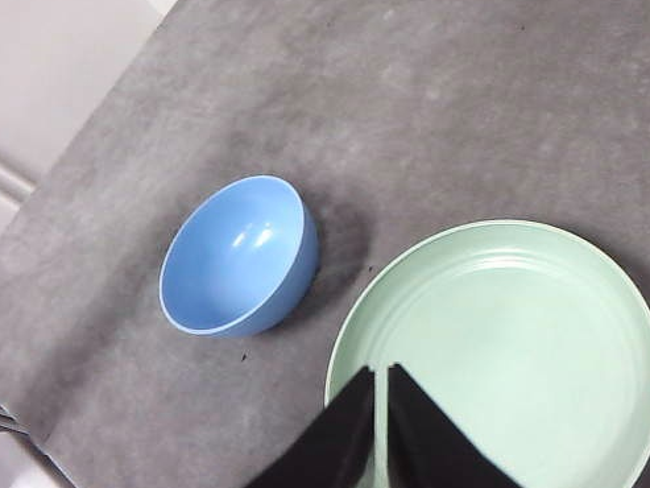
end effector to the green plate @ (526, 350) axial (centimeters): 20.8
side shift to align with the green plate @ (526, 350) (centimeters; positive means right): 8.9
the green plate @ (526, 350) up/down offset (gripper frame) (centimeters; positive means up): -11.9
